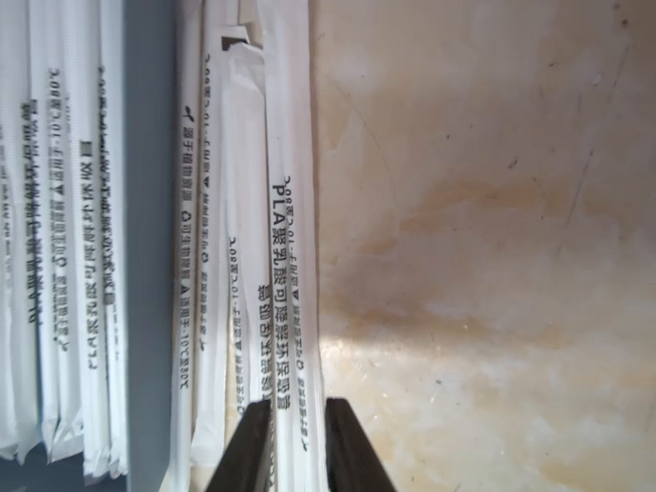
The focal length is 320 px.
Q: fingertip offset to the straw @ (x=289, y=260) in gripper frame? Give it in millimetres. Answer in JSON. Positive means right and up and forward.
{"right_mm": -1, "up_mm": 24, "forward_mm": 55}
